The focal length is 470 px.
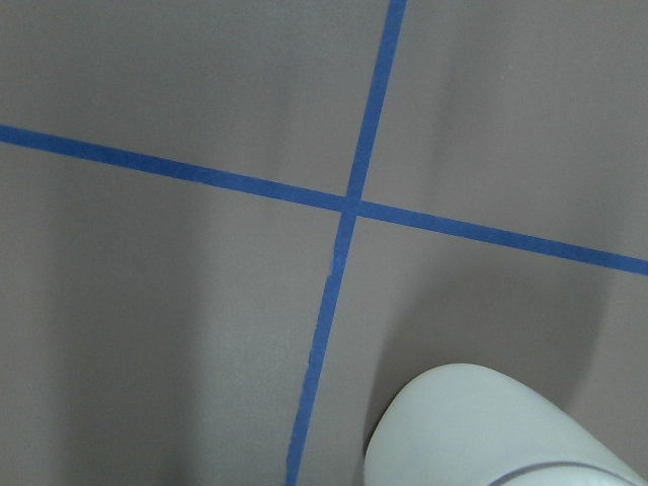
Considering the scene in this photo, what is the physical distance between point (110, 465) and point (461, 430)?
8.96 inches

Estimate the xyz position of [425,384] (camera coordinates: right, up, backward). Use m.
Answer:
(0.063, -0.089, -0.291)

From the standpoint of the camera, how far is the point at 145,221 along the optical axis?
11.14 inches

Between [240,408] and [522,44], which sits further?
[240,408]

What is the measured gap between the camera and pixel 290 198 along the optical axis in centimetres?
28.8

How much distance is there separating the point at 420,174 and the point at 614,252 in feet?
0.471

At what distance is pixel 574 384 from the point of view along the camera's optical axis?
1.069ft

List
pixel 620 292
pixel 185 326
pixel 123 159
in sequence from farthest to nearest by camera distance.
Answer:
1. pixel 620 292
2. pixel 185 326
3. pixel 123 159

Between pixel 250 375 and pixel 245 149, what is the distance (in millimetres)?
144

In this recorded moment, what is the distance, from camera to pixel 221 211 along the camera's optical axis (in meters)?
0.286

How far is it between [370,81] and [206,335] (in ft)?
0.615

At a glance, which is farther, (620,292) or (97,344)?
(620,292)

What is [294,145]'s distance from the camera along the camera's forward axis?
0.283 metres

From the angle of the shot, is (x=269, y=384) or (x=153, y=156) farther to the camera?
(x=269, y=384)

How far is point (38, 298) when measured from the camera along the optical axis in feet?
0.936

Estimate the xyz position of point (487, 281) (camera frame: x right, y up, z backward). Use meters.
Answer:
(0.107, -0.027, -0.308)

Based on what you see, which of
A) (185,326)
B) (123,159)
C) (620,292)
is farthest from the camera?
(620,292)

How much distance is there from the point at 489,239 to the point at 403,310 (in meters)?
0.072

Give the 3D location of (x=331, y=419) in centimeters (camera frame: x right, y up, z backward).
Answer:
(0.4, -12.0, -31.5)

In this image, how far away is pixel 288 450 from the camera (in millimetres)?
316

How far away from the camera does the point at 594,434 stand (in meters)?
0.333

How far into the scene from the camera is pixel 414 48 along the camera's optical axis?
279mm
